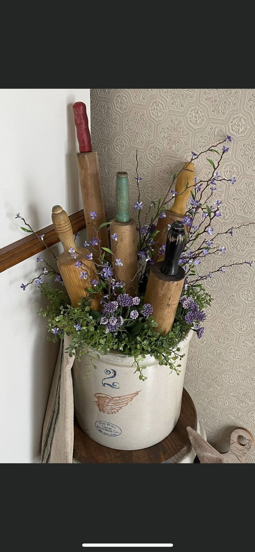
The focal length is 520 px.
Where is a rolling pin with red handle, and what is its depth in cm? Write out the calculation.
Pixel: (89, 180)
Opposite edges: (78, 101), (98, 259)
Span in pixels = sqrt((98 - 78)**2 + (259 - 101)**2) = 159 px
Real span ~ 35.3 cm
Depth = focal length * real span / span in pixels = 520 * 35.3 / 159 = 115.4 cm
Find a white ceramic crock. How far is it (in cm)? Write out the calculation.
Pixel: (128, 399)
Opposite edges: (75, 407), (182, 390)
Span in pixels = sqrt((182 - 75)**2 + (407 - 390)**2) = 108 px
Real span ~ 24.7 cm
Depth = focal length * real span / span in pixels = 520 * 24.7 / 108 = 118.9 cm
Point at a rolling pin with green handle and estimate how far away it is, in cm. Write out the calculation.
Pixel: (124, 237)
Opposite edges: (120, 172), (131, 294)
Span in pixels = sqrt((131 - 120)**2 + (294 - 172)**2) = 122 px
Real span ~ 26.5 cm
Depth = focal length * real span / span in pixels = 520 * 26.5 / 122 = 113.0 cm
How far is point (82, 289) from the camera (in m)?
1.125
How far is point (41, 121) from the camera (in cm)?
109.0
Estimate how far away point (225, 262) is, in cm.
125.1
